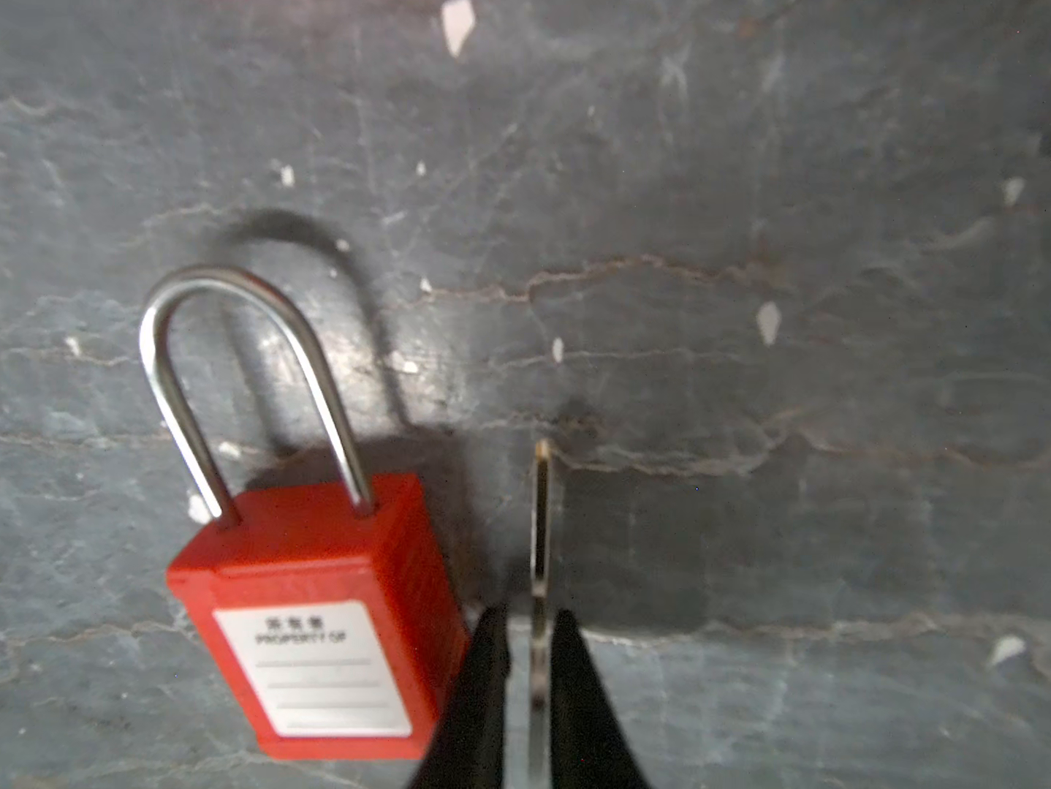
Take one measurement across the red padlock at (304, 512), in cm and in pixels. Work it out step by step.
True span: about 4.0 cm
Edge pixels: (183, 549), (417, 478)
Span in pixels = sqrt((417 - 183)^2 + (549 - 478)^2) = 245 px
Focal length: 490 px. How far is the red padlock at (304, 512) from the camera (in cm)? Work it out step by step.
Distance from the camera = focal length * true span / span in pixels = 490 * 4.0 / 245 = 8.0 cm
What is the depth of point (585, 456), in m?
0.087
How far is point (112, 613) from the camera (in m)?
0.116
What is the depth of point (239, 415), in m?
0.092
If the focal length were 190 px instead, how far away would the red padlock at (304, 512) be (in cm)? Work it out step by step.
Distance from the camera = focal length * true span / span in pixels = 190 * 4.0 / 245 = 3.1 cm
